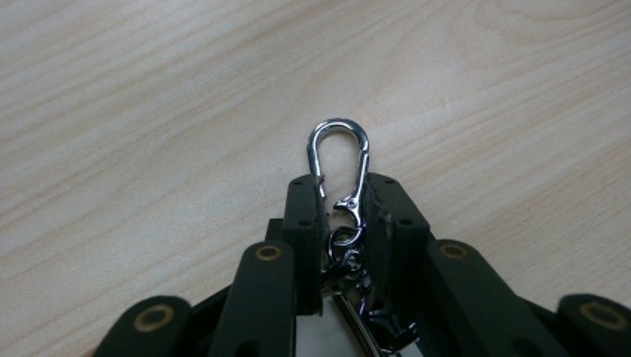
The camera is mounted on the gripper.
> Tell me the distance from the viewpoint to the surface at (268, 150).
Around 121 millimetres
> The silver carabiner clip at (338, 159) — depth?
Around 116 millimetres
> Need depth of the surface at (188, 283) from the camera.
Around 111 millimetres
